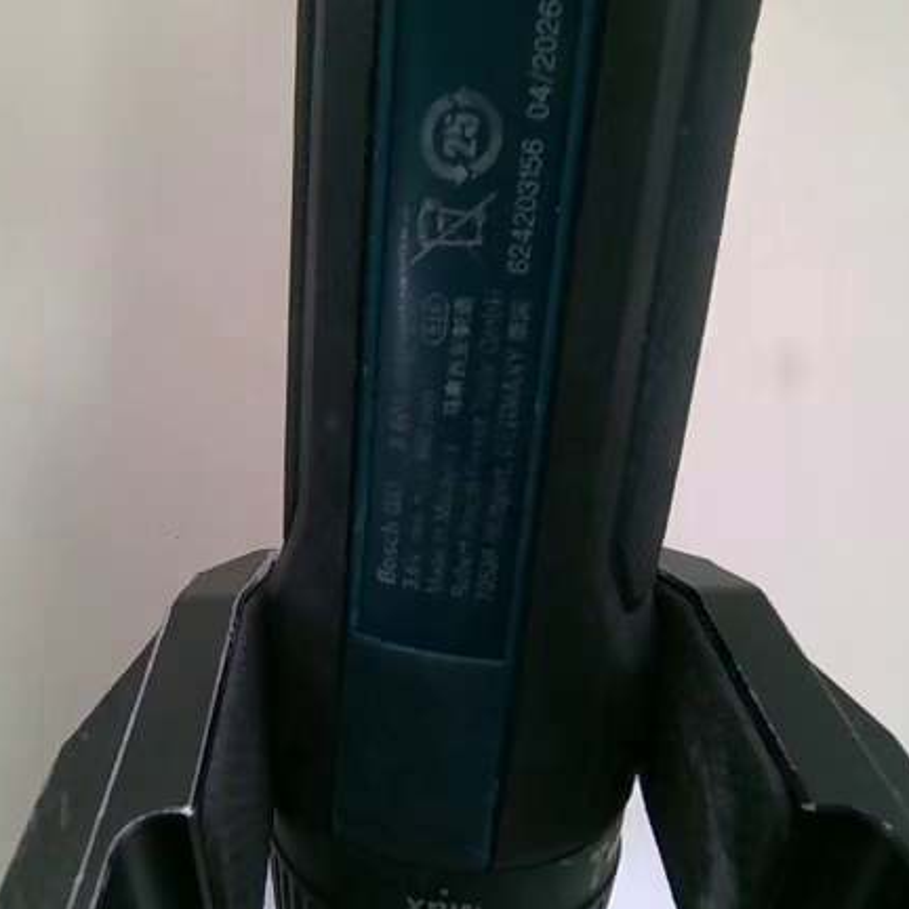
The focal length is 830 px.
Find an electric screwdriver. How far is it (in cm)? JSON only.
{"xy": [514, 163], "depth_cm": 5.9}
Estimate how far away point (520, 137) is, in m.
0.059
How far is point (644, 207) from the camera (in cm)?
6.1
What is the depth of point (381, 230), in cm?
6.3
